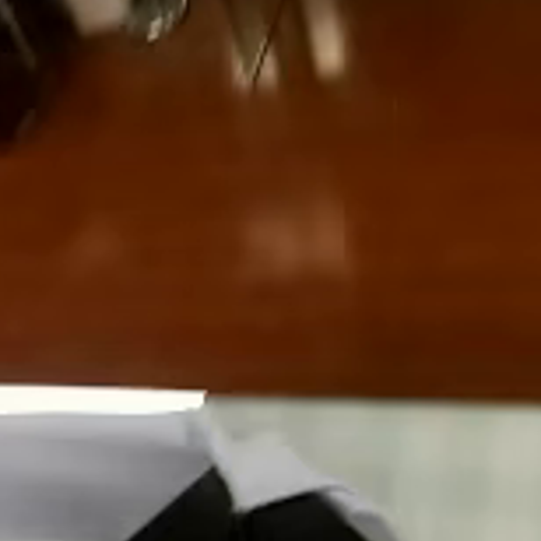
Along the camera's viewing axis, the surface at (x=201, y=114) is 32.3 in out.
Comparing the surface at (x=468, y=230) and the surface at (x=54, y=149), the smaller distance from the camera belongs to the surface at (x=468, y=230).
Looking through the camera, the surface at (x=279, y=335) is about 25.3 in away.
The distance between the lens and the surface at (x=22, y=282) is 28.9 in.
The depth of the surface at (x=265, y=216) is 28.3 in.
